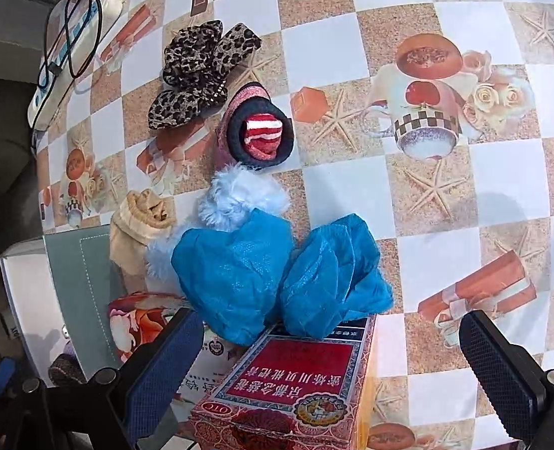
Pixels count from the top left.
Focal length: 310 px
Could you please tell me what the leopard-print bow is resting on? The leopard-print bow is resting on a tablecloth with a checked pattern.
From this vantage point, how far off is the spot at pixel (171, 293)? That's 30.5 cm.
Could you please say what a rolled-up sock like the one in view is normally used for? A sock is normally worn on the foot to keep it warm and comfortable.
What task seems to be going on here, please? It appears that a gripper is being positioned to handle or sort small items on a table, though the exact goal isn't clear.
